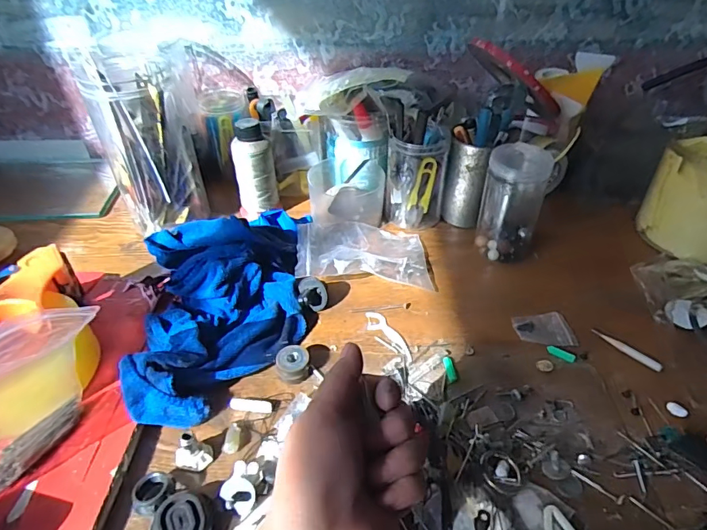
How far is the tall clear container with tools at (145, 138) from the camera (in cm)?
56.4
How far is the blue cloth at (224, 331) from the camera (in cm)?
46.4
